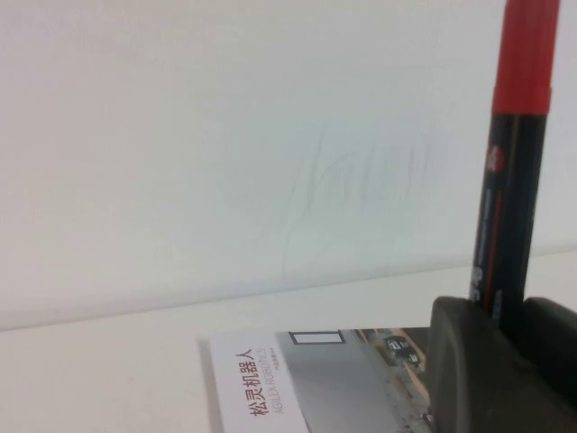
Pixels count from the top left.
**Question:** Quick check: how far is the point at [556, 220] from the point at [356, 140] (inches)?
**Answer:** About 12.7in.

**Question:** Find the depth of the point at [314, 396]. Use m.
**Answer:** About 0.368m.

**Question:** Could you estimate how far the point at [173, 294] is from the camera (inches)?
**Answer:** About 18.0in.

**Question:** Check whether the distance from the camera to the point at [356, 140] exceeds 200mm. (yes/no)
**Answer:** Yes.

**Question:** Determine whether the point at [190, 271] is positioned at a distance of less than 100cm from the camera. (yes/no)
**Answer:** Yes.

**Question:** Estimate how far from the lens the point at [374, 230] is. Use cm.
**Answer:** About 51.8cm.

